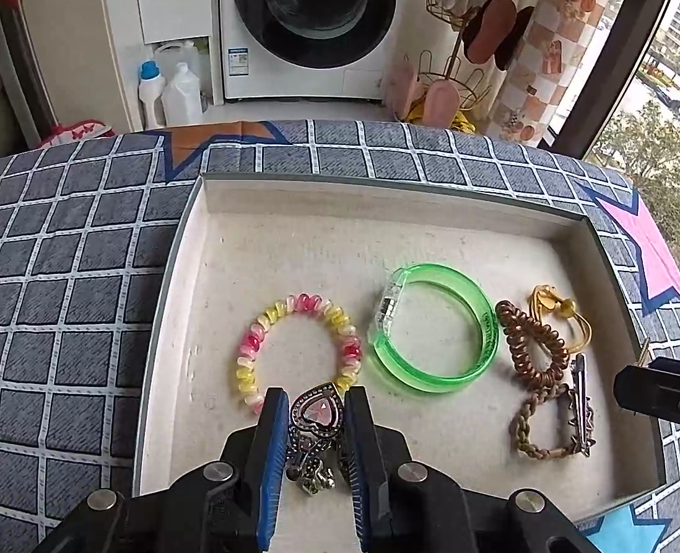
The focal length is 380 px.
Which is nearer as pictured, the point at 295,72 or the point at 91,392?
the point at 91,392

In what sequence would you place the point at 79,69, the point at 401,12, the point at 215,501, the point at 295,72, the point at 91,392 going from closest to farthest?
the point at 215,501
the point at 91,392
the point at 79,69
the point at 401,12
the point at 295,72

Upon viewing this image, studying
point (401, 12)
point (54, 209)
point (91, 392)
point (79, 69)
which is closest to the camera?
point (91, 392)

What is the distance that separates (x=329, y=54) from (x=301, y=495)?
1156 mm

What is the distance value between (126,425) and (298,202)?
0.562 feet

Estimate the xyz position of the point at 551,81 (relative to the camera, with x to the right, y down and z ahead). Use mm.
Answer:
(547, -505, 781)

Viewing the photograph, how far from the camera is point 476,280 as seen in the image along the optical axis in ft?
0.806

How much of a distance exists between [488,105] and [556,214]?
1.188 meters

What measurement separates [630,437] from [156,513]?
270mm

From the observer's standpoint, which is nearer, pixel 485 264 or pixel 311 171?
pixel 485 264

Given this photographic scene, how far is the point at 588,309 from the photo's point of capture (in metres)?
0.245

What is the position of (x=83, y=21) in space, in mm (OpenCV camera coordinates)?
(-605, -640, 616)

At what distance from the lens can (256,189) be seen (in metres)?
0.236

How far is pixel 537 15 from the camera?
2.264 ft

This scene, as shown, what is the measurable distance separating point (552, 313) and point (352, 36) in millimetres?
1004

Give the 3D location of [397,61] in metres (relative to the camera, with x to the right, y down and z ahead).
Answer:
(0.212, -0.768, 1.200)

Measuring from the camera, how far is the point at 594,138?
95.3 cm

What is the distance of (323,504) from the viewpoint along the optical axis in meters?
0.158

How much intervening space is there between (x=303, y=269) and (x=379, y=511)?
17.7cm

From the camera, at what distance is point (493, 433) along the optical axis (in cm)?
18.7

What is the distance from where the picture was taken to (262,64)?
1144 mm

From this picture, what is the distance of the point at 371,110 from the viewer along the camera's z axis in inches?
52.58

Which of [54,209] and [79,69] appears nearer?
[54,209]
